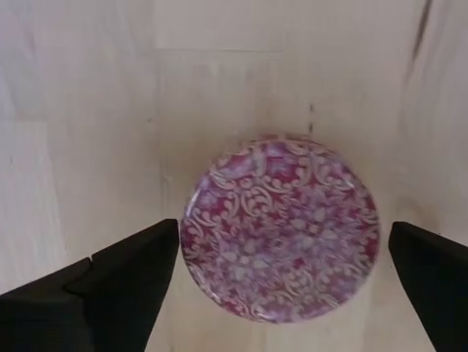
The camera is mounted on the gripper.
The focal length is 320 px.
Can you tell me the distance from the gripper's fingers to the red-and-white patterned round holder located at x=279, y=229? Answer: Approx. 15 mm.
